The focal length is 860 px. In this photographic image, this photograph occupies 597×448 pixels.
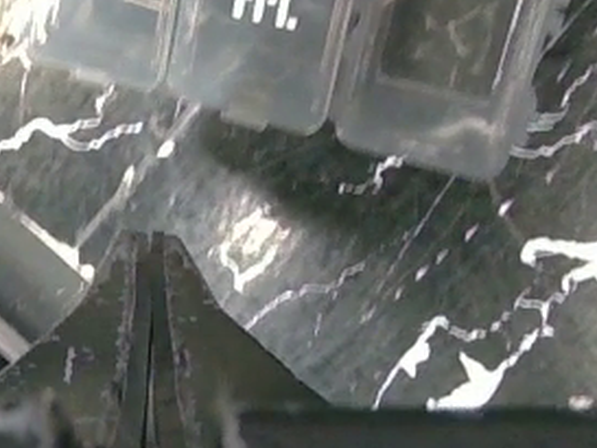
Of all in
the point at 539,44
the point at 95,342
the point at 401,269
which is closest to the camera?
the point at 95,342

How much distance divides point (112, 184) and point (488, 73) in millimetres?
78

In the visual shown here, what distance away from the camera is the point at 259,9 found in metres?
0.137

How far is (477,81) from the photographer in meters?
0.156

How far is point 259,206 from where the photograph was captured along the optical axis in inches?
6.85

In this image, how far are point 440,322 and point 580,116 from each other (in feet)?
0.156

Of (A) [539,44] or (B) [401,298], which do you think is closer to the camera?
(A) [539,44]

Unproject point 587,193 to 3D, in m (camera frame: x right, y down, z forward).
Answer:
(0.050, -0.006, 0.161)

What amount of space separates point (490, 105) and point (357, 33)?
0.102ft

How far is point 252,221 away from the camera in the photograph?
0.175m

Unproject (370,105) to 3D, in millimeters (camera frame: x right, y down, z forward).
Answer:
(13, -22, 160)

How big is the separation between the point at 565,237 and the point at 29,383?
0.112 metres

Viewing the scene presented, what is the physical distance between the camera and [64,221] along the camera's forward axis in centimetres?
18.4

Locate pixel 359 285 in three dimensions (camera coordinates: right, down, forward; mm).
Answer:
(11, 12, 176)

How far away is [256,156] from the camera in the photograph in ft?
0.559

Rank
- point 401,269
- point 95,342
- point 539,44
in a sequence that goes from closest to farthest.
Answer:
1. point 95,342
2. point 539,44
3. point 401,269

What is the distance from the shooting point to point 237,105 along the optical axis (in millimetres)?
145

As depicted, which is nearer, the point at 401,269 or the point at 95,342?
the point at 95,342

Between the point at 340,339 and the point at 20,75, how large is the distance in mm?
86

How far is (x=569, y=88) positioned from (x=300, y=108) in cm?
4.7

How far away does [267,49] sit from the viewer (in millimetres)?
139

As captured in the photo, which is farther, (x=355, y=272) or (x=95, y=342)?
(x=355, y=272)

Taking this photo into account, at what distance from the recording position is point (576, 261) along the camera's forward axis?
16.6cm
